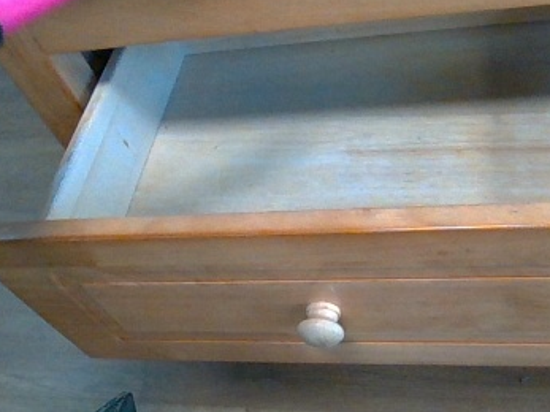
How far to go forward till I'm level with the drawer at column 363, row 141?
360 millimeters.
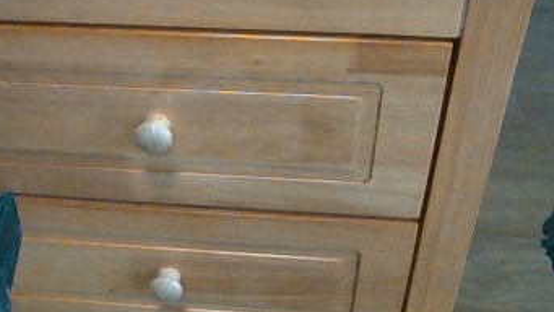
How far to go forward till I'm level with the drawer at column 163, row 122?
275 millimeters.
